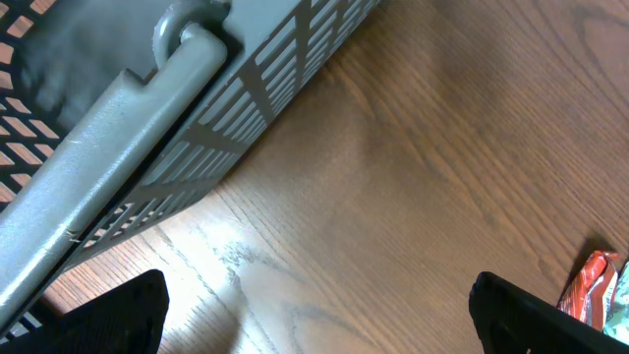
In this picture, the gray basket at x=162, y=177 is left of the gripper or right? left
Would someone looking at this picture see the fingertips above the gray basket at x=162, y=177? no
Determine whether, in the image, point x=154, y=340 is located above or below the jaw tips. below
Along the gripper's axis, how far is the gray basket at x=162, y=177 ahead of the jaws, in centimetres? approximately 6.6 centimetres
